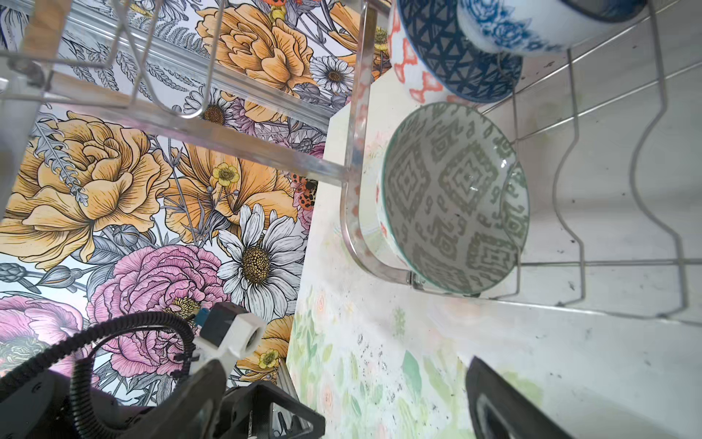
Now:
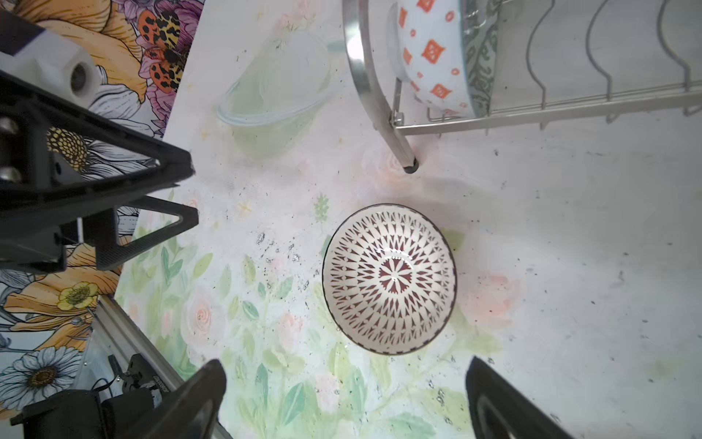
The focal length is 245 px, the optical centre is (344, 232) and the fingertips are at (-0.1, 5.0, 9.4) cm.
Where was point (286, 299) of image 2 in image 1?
[379, 406]
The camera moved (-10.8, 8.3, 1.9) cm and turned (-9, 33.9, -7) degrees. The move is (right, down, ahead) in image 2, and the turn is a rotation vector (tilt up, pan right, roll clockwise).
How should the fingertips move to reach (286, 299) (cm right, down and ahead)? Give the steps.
Same point in image 1: (379, 406)
Lens distortion: small
Without the rotation = (379, 406) rotated by (9, -33.9, 7) degrees = (209, 363)
Disparity in x = 209 - 286 = -77 px
Pixels from centre = 209 - 344 = -135 px
Depth = (focal length * move right - pixels from centre * move ahead) / disparity = (245 * (-10.8) - (-135) * 1.9) / (-77) = (-2646 - (-256.5)) / (-77) = -2389.5 / (-77) = 31.0 cm
Right of the camera ~ -7.3 cm
Down from the camera ~ 7.9 cm
Offset = (right, down, depth) - fingertips = (-7.3, 7.9, 31.0) - (-0.1, 5.0, 9.4) = (-7.2, 2.9, 21.6) cm
If I closed now, would that point be between the fingertips? no
